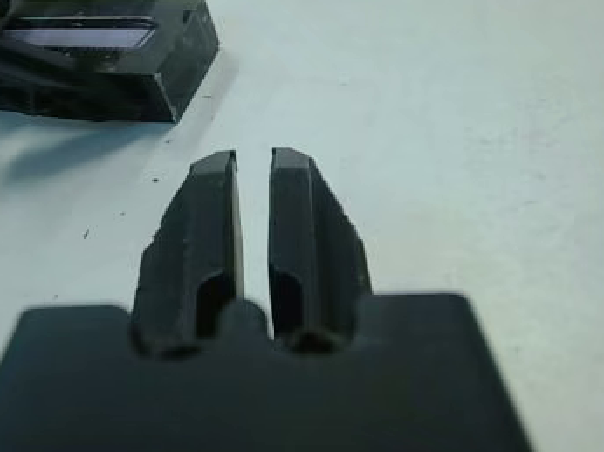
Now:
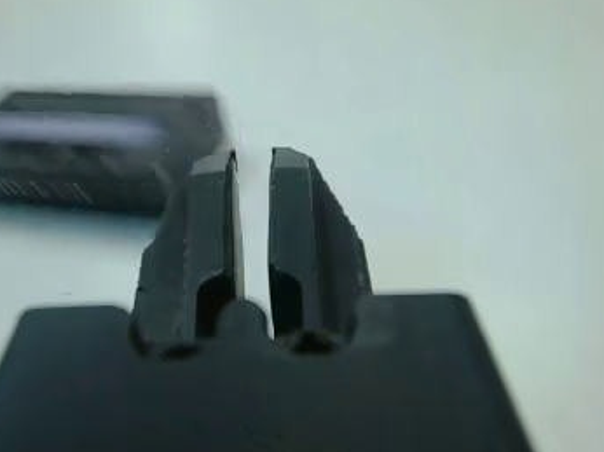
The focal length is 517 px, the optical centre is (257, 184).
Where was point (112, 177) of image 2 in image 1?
[110, 87]
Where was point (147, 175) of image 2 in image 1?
[142, 84]
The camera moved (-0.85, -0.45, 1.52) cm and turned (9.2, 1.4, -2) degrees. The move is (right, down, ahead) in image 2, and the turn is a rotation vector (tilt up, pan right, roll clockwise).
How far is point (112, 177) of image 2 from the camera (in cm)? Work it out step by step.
Match in image 1: (110, 87)
Lens distortion: small
Without the rotation = (110, 87) rotated by (-9.2, -1.4, 2) degrees = (101, 166)
Shift in x = 101 − 112 = -11 px
Pixels from centre = 101 − 257 = -156 px
Depth = (focal length × move right − pixels from centre × move ahead) ÷ shift = (517 × (-0.85) − (-156) × 1.52) ÷ (-11) = (-439.45 − (-237.12)) ÷ (-11) = -202.33 ÷ (-11) = 18.4 cm
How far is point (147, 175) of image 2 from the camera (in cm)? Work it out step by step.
Match in image 1: (142, 84)
Lens distortion: small
Without the rotation = (142, 84) rotated by (-9.2, -1.4, 2) degrees = (133, 164)
Shift in x = 133 − 147 = -14 px
Pixels from centre = 133 − 257 = -124 px
Depth = (focal length × move right − pixels from centre × move ahead) ÷ shift = (517 × (-0.85) − (-124) × 1.52) ÷ (-14) = (-439.45 − (-188.48)) ÷ (-14) = -250.97 ÷ (-14) = 17.9 cm
